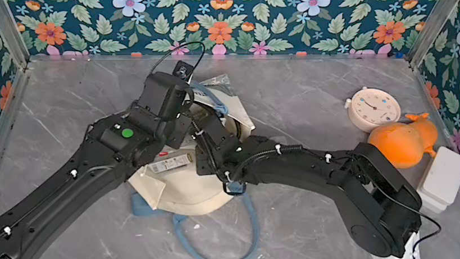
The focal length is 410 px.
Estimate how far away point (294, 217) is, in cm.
93.2
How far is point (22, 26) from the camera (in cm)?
118.8
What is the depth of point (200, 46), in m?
1.243
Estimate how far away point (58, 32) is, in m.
1.207
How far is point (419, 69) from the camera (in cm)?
125.7
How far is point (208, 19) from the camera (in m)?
1.171
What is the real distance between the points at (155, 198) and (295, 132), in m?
0.434
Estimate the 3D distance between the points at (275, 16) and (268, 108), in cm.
26.4
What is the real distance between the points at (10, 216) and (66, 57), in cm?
87.1
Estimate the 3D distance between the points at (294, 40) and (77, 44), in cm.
64.8
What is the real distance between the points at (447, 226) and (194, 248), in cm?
57.3
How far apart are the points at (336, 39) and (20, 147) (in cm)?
93.6
